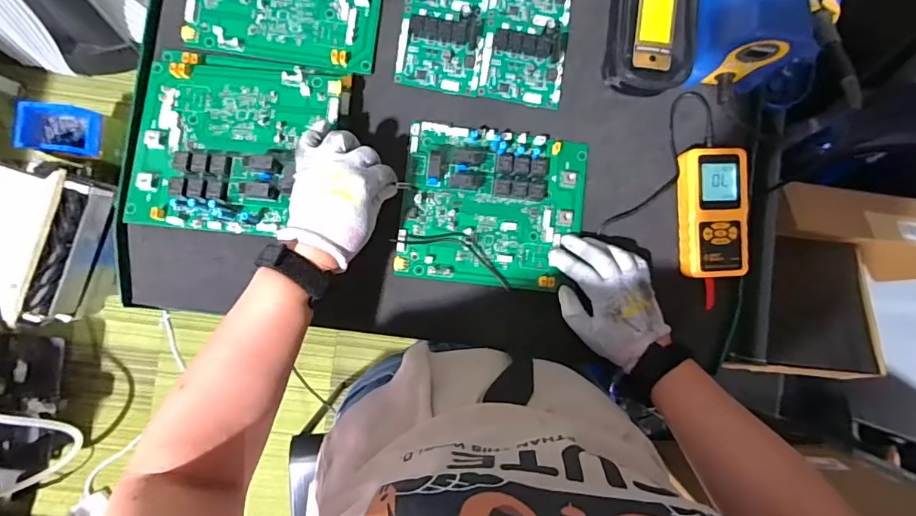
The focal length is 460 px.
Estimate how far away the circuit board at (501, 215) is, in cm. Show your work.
Edges: (402, 198), (582, 217)
Actual size ~ 19.8 cm
Size in pixels = sqrt((582 - 402)**2 + (217 - 198)**2) = 181 px
Distance from the camera = focal length * actual size / size in pixels = 460 * 19.8 / 181 = 50.3 cm
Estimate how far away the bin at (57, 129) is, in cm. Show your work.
Edges: (13, 123), (102, 135)
Actual size ~ 21.2 cm
Size in pixels = sqrt((102 - 13)**2 + (135 - 123)**2) = 90 px
Distance from the camera = focal length * actual size / size in pixels = 460 * 21.2 / 90 = 108.4 cm
